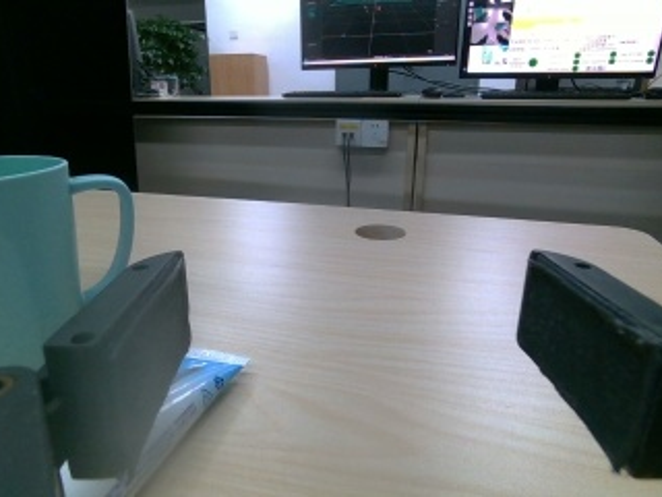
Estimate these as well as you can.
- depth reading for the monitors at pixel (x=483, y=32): 1541 millimetres
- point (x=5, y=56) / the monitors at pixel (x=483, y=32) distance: 1474 millimetres
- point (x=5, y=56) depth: 1204 millimetres
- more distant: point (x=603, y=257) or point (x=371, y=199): Point (x=371, y=199)
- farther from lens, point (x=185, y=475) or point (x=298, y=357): Point (x=298, y=357)
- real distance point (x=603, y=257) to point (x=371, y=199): 1158 millimetres
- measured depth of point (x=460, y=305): 300 millimetres
